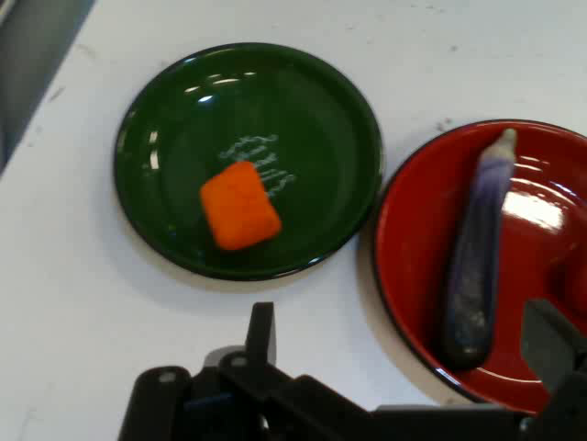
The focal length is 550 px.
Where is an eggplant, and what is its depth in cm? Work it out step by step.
Pixel: (477, 266)
Endpoints: (461, 370), (489, 146)
Size in pixels = sqrt((489 - 461)^2 + (370 - 146)^2) = 226 px
Real size: about 18.6 cm
Distance from the camera = focal length * real size / size in pixels = 550 * 18.6 / 226 = 45.3 cm
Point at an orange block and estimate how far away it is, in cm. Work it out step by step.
Pixel: (239, 207)
Endpoints: (220, 173), (254, 244)
Size in pixels = sqrt((254 - 220)^2 + (244 - 173)^2) = 79 px
Real size: about 6.1 cm
Distance from the camera = focal length * real size / size in pixels = 550 * 6.1 / 79 = 42.5 cm
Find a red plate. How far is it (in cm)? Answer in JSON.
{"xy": [404, 231], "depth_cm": 46.1}
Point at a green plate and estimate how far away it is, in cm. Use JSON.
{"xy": [303, 102], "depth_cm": 51.4}
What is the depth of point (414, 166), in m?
0.457
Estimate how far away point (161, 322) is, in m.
0.435
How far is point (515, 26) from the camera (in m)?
0.573
